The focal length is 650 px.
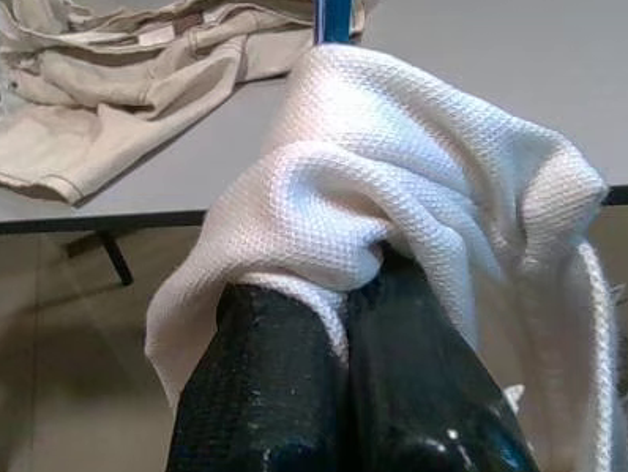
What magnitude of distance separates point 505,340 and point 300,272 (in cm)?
4.6

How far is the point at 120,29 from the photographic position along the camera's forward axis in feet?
2.365

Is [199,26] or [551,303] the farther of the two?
[199,26]

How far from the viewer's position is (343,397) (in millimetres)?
70

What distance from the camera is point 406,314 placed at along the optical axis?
0.235ft

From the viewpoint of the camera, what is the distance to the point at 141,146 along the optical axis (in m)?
0.569

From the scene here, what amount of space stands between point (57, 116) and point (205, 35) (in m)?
0.185

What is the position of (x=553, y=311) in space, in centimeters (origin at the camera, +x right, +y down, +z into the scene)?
(3.5, 1.1, 9.7)

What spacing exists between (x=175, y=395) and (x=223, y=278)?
1.23 inches

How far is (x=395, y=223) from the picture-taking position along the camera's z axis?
80mm

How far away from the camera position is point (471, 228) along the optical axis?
90 mm

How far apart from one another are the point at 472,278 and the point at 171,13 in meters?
0.681

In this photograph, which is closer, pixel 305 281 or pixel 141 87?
pixel 305 281

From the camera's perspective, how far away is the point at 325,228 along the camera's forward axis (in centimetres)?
7.5

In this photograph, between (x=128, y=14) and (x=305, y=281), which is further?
(x=128, y=14)

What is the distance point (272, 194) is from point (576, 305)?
4.7 cm

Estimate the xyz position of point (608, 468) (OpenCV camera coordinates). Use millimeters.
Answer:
(38, 30, 87)

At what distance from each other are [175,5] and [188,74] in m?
0.122

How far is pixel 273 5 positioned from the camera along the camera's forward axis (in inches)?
26.12

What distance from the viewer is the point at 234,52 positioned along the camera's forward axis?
65.1cm

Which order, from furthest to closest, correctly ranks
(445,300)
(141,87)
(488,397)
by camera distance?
(141,87) → (445,300) → (488,397)

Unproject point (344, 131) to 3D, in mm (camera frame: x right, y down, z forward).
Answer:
(4, -13, 80)

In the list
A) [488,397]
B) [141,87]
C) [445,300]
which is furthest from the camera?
[141,87]
